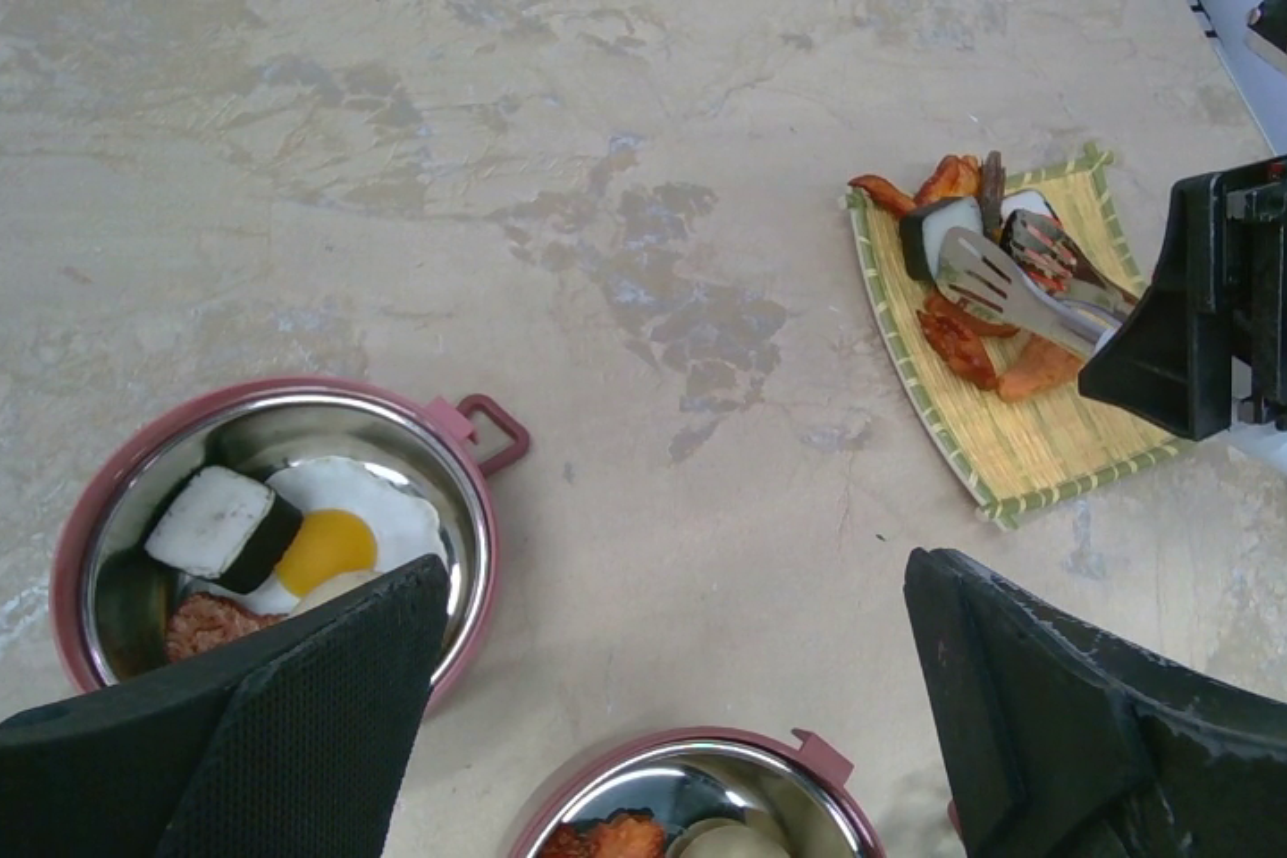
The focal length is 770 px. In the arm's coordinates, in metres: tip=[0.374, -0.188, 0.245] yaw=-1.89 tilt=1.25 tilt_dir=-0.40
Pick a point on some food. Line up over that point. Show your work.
Food: pixel (227, 526)
Going straight down, the gripper lands at: (586, 674)
Offset right in the image ≈ -0.147 m
Offset up in the image ≈ 0.046 m
Image right, in the arm's axes = (cos(yaw), sin(yaw)) = (cos(-1.89), sin(-1.89)) = (-0.314, -0.949)
Image up, in the arm's axes = (-sin(yaw), cos(yaw)) = (0.949, -0.314)
Move = offset right × image right + offset up × image up = -0.147 × (-0.314, -0.949) + 0.046 × (0.949, -0.314) = (0.090, 0.125) m
New position = tip + move = (0.374, -0.188) + (0.090, 0.125) = (0.464, -0.063) m
Length of the move = √(0.090² + 0.125²) = 0.154 m
Already lined up (within 0.02 m)? 0.154 ≥ 0.02, so no
